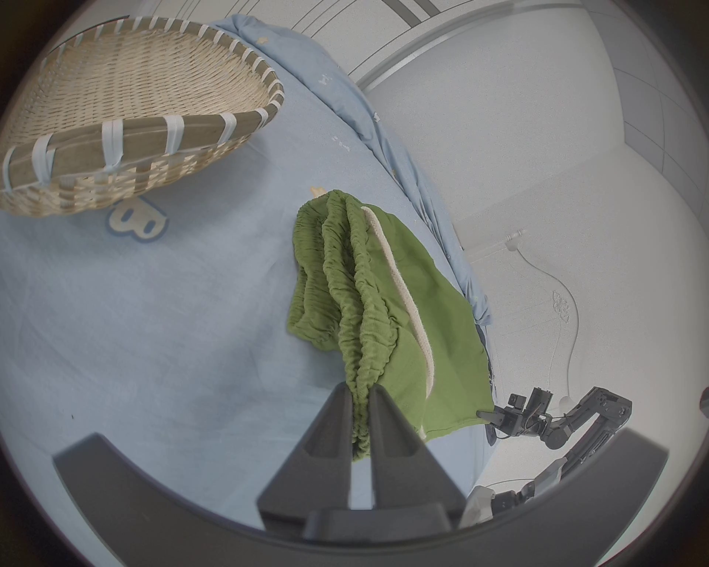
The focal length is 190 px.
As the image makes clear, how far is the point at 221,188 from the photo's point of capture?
13.0 cm

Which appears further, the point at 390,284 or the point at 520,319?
the point at 520,319

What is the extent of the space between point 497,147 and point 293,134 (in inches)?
73.67

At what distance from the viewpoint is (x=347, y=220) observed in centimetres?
13.0

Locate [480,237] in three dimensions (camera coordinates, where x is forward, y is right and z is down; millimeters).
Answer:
(1579, 1184, -449)

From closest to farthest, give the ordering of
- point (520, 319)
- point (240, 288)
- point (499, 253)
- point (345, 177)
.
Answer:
point (240, 288) < point (345, 177) < point (520, 319) < point (499, 253)

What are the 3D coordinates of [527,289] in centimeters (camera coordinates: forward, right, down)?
(105.3, 121.3, 3.7)

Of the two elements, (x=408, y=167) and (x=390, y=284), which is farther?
(x=408, y=167)

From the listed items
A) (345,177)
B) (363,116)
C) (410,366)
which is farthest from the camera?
(363,116)

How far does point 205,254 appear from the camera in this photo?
10.8cm

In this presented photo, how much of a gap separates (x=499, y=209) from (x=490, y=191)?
0.20m

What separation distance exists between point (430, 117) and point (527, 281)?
1.42 metres

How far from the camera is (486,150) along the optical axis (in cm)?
122.3

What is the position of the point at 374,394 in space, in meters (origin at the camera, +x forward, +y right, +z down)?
(0.079, 0.009, 0.049)

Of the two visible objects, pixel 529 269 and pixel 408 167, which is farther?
pixel 529 269

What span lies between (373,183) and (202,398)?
1.546ft

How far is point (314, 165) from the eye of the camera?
0.25m

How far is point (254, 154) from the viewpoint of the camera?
0.553 ft

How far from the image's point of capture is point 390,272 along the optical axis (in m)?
0.13

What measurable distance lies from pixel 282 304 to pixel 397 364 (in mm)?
96

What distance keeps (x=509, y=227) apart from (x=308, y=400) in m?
1.98

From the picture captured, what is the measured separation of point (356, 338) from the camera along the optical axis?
9.8 cm

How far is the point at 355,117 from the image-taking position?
46.9 centimetres
